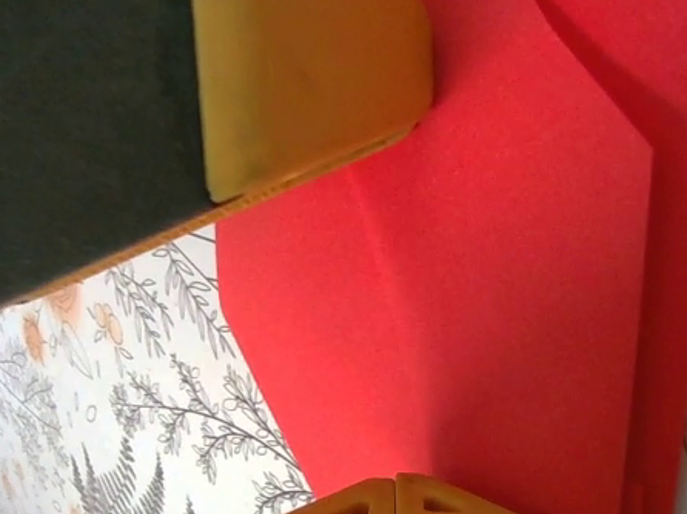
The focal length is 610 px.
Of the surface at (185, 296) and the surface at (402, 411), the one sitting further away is the surface at (185, 296).
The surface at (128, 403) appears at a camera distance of 19.3 centimetres.
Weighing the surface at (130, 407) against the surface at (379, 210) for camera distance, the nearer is the surface at (379, 210).
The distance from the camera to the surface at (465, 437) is 8.7 centimetres.
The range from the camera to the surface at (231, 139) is 5.6 centimetres.
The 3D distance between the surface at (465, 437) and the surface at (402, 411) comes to 1.3 centimetres.
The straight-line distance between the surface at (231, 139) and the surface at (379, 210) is 4.1 centimetres.
